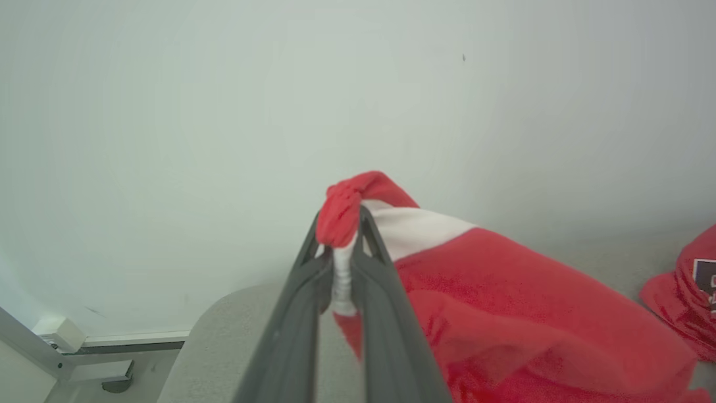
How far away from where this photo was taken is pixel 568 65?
1.465 ft

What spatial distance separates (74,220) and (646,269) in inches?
36.52

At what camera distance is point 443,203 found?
0.56 metres

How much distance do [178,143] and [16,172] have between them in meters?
0.33

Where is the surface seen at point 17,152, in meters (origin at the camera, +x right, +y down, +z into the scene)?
(-0.583, -0.085, 0.483)

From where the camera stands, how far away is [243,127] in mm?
479

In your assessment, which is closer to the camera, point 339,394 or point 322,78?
point 339,394

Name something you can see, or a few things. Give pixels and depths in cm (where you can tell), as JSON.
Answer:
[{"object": "fabric", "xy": [507, 325]}, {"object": "metal rail", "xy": [14, 332], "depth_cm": 62.3}]

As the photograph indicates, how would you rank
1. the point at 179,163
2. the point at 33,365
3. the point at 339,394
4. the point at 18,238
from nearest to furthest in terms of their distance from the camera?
the point at 339,394
the point at 179,163
the point at 18,238
the point at 33,365

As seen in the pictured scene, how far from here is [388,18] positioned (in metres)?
0.41

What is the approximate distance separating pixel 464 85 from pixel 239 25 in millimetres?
315

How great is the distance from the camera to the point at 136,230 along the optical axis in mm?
578

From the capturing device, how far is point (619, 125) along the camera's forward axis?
1.613 ft

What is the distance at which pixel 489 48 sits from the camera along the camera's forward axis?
0.43 meters

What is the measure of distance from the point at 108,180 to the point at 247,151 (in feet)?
0.86

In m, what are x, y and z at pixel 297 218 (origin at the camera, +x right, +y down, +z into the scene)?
(-0.109, 0.030, 0.572)

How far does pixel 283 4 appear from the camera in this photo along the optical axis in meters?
0.40

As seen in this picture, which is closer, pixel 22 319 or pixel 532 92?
pixel 532 92
